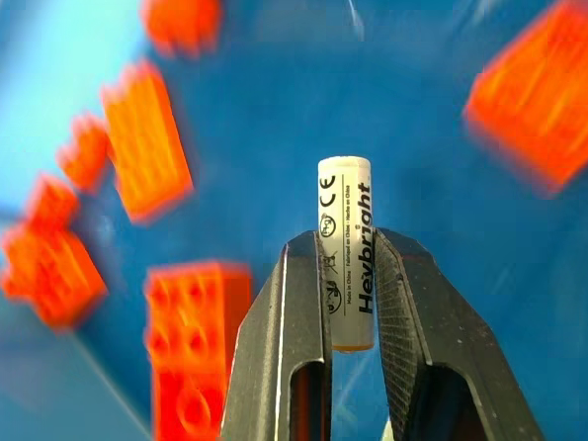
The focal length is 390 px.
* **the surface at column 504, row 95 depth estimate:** 12 centimetres
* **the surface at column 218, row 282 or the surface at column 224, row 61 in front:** the surface at column 218, row 282
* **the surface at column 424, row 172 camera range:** 14 centimetres
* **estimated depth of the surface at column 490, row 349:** 6 centimetres
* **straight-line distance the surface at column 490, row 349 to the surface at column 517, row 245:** 8 centimetres
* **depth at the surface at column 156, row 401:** 14 centimetres
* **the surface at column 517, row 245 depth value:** 13 centimetres
